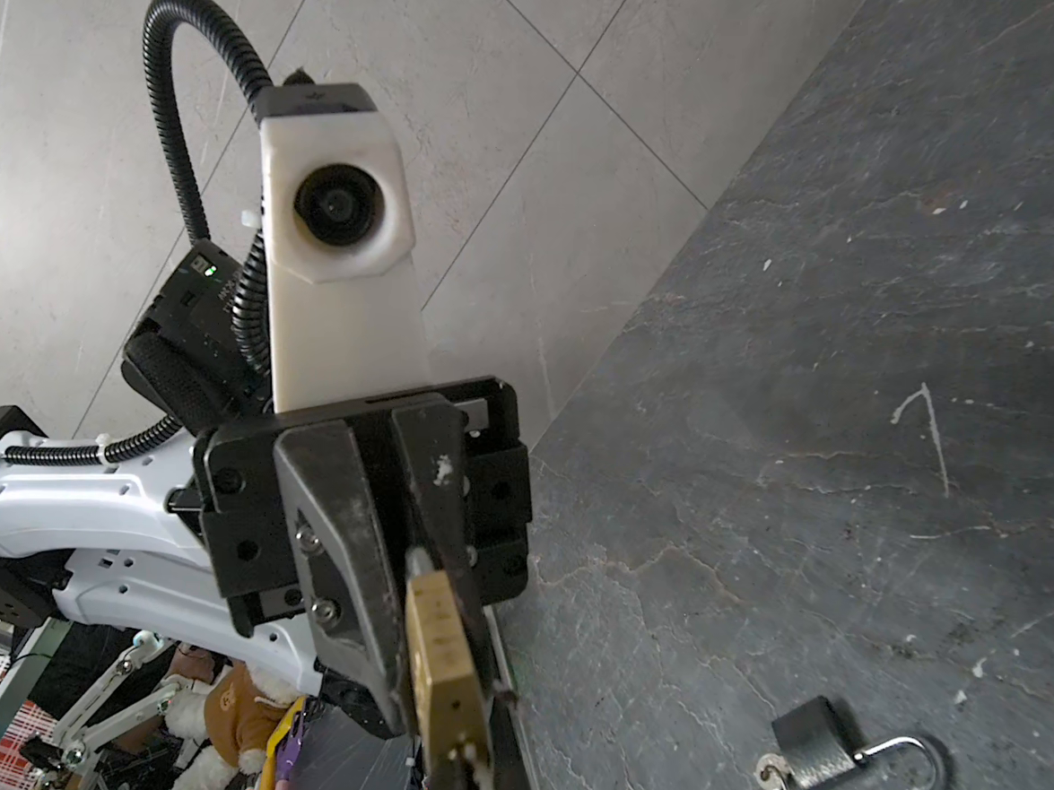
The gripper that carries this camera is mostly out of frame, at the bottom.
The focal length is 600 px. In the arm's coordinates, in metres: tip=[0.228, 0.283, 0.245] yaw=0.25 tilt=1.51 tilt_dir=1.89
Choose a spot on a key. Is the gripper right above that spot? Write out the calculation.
Key: pixel (478, 757)
Where the gripper would land: below the image
Offset right in the image ≈ 0.007 m
Offset up in the image ≈ -0.001 m
Image right, in the arm's axes = (cos(yaw), sin(yaw)) = (cos(0.25), sin(0.25)) = (0.969, 0.247)
Image up, in the arm's axes = (-sin(yaw), cos(yaw)) = (-0.247, 0.969)
Move = offset right × image right + offset up × image up = 0.007 × (0.969, 0.247) + (-0.001) × (-0.247, 0.969) = (0.007, 0.001) m
New position = tip + move = (0.228, 0.283) + (0.007, 0.001) = (0.235, 0.284) m
Distance to move = √(0.007² + 0.001²) = 0.007 m
Lined up (within 0.02 m)? 0.007 < 0.02, so yes
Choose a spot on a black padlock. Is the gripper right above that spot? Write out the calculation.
Black padlock: pixel (814, 752)
Where the gripper would land: below the image
Offset right in the image ≈ -0.023 m
Offset up in the image ≈ 0.106 m
Image right, in the arm's axes = (cos(yaw), sin(yaw)) = (cos(0.25), sin(0.25)) = (0.969, 0.247)
Image up, in the arm's axes = (-sin(yaw), cos(yaw)) = (-0.247, 0.969)
Move = offset right × image right + offset up × image up = -0.023 × (0.969, 0.247) + 0.106 × (-0.247, 0.969) = (-0.048, 0.097) m
New position = tip + move = (0.228, 0.283) + (-0.048, 0.097) = (0.180, 0.380) m
Distance to move = √((-0.048)² + 0.097²) = 0.108 m
Lined up (within 0.02 m)? 0.108 ≥ 0.02, so no
